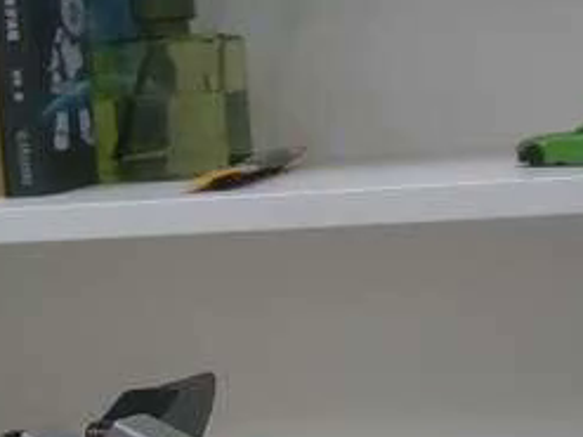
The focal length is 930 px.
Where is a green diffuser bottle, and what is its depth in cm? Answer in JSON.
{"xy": [171, 88], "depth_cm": 57.2}
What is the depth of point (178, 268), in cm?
71.5
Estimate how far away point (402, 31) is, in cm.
68.1
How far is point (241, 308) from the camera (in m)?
0.71
